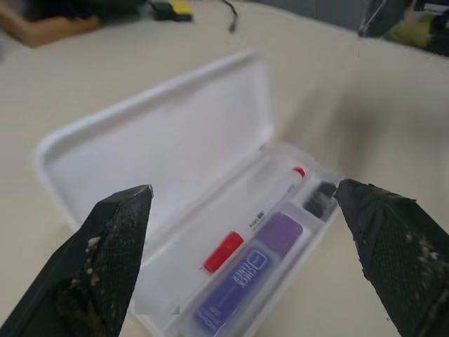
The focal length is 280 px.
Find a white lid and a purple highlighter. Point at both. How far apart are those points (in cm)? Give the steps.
White lid: pixel (175, 137), depth ≈ 19.3 cm
Purple highlighter: pixel (275, 239), depth ≈ 20.5 cm
Offset in the image plane ≈ 10.2 cm
Depth offset = 20.5 − 19.3 = 1.2 cm
Total distance = √(offset in the image plane² + depth offset²) = √(10.2² + 1.2²) = 10.3 cm
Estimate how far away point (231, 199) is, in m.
0.231
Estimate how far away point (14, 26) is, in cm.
40.7
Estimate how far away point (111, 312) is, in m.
0.067
